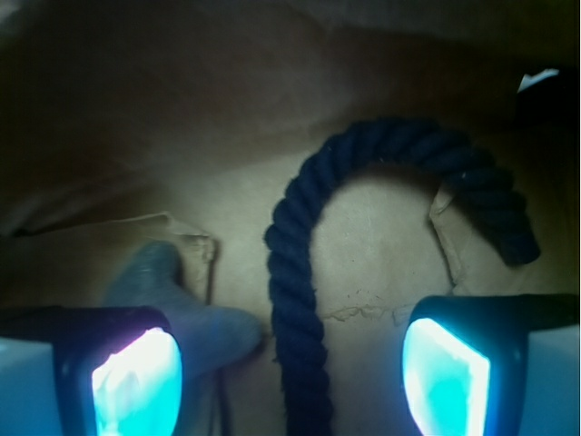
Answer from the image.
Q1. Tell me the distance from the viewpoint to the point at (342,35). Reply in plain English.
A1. Close to 0.099 meters.

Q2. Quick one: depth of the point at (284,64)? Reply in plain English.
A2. 0.111 meters or so.

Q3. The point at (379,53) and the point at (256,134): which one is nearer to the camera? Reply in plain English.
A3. That would be the point at (379,53).

